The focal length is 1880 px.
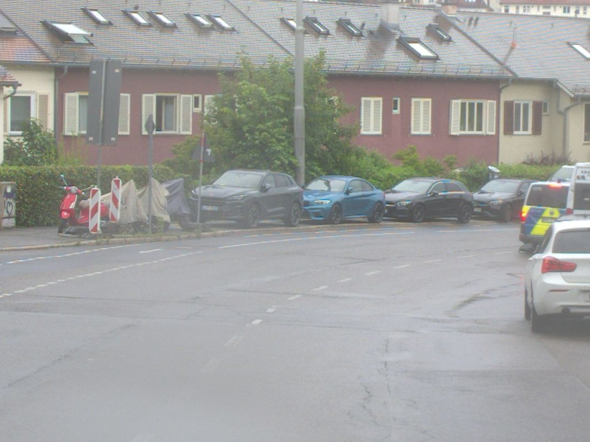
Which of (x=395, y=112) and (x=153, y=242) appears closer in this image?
(x=153, y=242)

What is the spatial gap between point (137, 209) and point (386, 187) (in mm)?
14813

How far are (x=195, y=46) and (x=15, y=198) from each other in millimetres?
24095

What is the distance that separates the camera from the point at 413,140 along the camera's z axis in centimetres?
7611

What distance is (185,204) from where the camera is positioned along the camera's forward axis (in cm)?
4924

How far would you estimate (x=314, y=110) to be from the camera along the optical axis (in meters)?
60.3

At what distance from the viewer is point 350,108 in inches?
2427

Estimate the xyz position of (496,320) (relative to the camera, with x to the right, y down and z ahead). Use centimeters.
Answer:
(274, 135, 2549)

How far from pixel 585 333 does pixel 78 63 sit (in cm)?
4276

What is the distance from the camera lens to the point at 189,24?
70.3m

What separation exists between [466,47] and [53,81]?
867 inches

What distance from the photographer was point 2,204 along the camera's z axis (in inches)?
1803

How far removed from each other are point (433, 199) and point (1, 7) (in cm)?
1664

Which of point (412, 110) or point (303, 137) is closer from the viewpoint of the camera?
point (303, 137)

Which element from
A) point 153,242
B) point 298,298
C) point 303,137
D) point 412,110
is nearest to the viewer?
point 298,298

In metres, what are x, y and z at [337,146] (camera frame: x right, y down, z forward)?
(1.41, -2.44, 61.91)

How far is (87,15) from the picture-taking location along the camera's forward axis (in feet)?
223

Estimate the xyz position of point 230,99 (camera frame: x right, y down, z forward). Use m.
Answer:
(-2.37, -4.44, 69.48)

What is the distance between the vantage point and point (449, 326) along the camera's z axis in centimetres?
2403

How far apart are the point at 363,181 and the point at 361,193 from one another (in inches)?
18.3

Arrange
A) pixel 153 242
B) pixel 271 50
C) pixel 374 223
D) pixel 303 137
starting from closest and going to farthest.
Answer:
pixel 153 242, pixel 374 223, pixel 303 137, pixel 271 50

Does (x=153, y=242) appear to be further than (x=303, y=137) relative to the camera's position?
No

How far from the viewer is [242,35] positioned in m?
71.7
